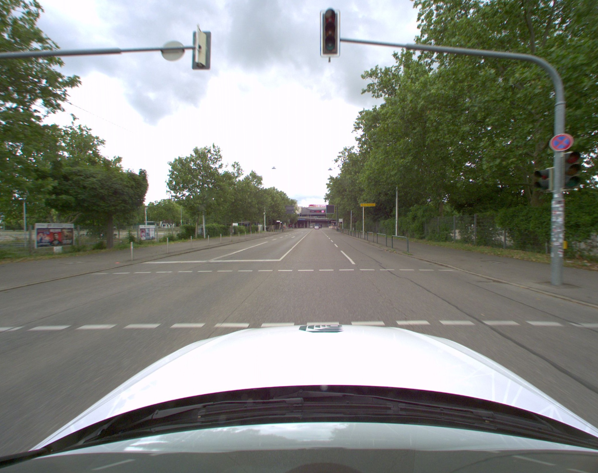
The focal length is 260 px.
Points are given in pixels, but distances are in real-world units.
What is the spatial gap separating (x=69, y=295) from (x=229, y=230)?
37025mm

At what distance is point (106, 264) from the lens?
1169 centimetres

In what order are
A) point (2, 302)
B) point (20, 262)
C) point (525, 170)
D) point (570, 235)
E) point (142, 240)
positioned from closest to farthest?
1. point (2, 302)
2. point (570, 235)
3. point (20, 262)
4. point (525, 170)
5. point (142, 240)

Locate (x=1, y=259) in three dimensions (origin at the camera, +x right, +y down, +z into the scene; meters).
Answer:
(-11.73, 0.87, 11.37)

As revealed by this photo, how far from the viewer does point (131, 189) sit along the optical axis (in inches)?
628

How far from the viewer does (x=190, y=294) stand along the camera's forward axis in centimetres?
629

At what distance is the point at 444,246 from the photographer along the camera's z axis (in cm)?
1675

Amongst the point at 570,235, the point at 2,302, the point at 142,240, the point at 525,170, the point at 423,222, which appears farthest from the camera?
the point at 423,222

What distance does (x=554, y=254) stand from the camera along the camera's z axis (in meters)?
10.2

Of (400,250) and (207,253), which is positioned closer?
(400,250)

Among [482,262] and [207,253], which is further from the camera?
[207,253]

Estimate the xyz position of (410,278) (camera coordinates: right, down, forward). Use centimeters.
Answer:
(325, 120, 747)

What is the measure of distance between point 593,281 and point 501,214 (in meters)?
7.85

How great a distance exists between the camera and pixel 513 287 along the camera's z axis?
253 inches

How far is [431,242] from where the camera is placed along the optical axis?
19.7 meters

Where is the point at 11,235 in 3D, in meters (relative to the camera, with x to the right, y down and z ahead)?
(-12.57, -0.07, 12.51)

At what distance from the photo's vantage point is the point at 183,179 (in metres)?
24.7

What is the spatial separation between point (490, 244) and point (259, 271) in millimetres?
13508

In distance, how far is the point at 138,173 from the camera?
56.6 ft

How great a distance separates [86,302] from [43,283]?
3.86 metres

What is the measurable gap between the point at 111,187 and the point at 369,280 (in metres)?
14.7

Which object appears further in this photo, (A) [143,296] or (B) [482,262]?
(B) [482,262]

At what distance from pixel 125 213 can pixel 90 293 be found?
39.4ft
